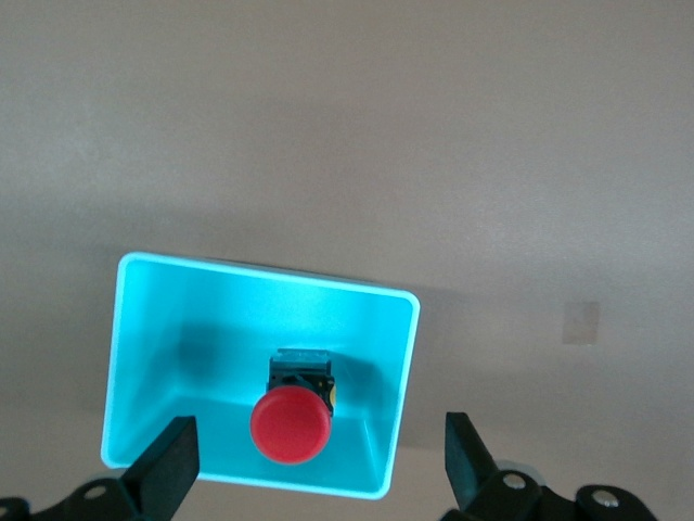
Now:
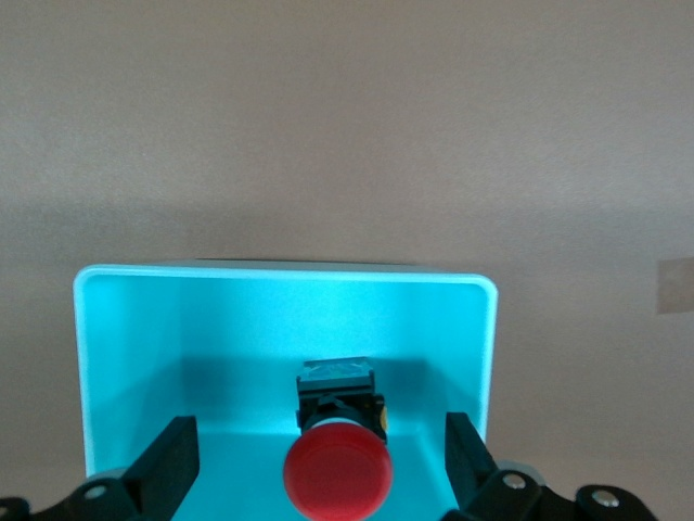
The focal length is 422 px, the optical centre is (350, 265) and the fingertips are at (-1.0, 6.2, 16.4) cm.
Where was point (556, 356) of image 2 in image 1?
[479, 369]
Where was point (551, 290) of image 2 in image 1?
[480, 315]
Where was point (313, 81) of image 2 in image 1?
[312, 132]
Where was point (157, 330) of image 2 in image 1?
[168, 307]
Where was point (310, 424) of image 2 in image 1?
[275, 388]
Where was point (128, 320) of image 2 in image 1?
[149, 296]
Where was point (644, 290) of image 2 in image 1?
[553, 323]
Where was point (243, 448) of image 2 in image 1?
[223, 413]
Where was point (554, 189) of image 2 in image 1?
[489, 236]
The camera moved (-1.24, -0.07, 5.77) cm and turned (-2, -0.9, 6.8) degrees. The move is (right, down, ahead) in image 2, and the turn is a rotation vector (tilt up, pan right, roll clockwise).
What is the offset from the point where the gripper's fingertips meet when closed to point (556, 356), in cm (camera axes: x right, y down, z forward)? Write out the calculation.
In image 1: (479, 369)
Lens distortion: small
Without the rotation = (479, 369) rotated by (2, 0.9, -6.8) degrees = (496, 338)
Disparity in x = 496 - 556 = -60 px
Pixels from centre = 496 - 350 = 146 px
Depth = (focal length * move right - pixels from centre * move ahead) / disparity = (422 * (-1.24) - 146 * 5.77) / (-60) = (-523.28 - 842.42) / (-60) = -1365.7 / (-60) = 22.8 cm
Right of the camera ~ 11.2 cm
Down from the camera ~ 5.0 cm
From the fingertips = (right, down, depth) - fingertips = (11.2, 5.0, 22.8) - (-1.0, 6.2, 16.4) = (12.2, -1.2, 6.4) cm
Is that point where the fingertips would close? no
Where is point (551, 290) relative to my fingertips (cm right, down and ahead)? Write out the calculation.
In image 1: (480, 315)
Lens distortion: small
Without the rotation = (480, 315) rotated by (2, 0.9, -6.8) degrees = (491, 284)
Disparity in x = 491 - 551 = -60 px
Pixels from centre = 491 - 350 = 141 px
Depth = (focal length * move right - pixels from centre * move ahead) / disparity = (422 * (-1.24) - 141 * 5.77) / (-60) = (-523.28 - 813.57) / (-60) = -1336.85 / (-60) = 22.3 cm
Right of the camera = (x - centre x) * depth / focal length = (551 - 350) * 22.3 / 422 = 10.6 cm
Down from the camera = (y - centre y) * depth / focal length = (290 - 265) * 22.3 / 422 = 1.3 cm
From the fingertips = (right, down, depth) - fingertips = (10.6, 1.3, 22.3) - (-1.0, 6.2, 16.4) = (11.6, -4.9, 5.9) cm
Is that point where the fingertips would close? no
